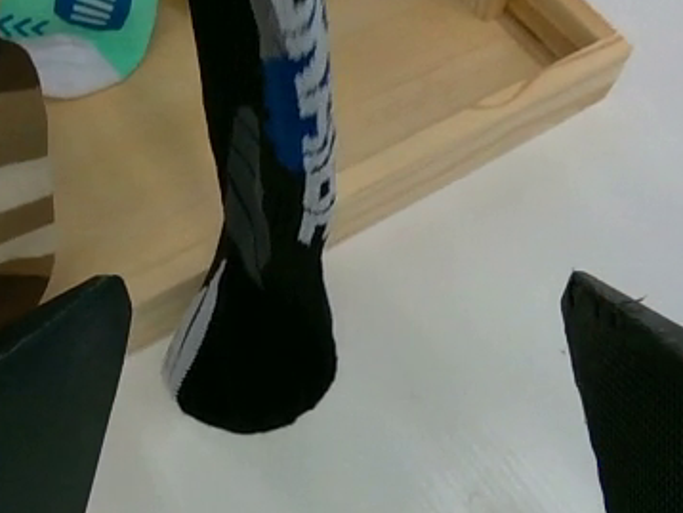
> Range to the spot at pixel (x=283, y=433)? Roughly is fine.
39 cm
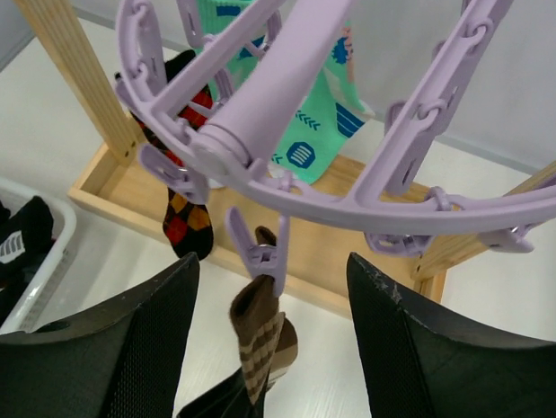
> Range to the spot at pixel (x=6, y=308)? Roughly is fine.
41 cm
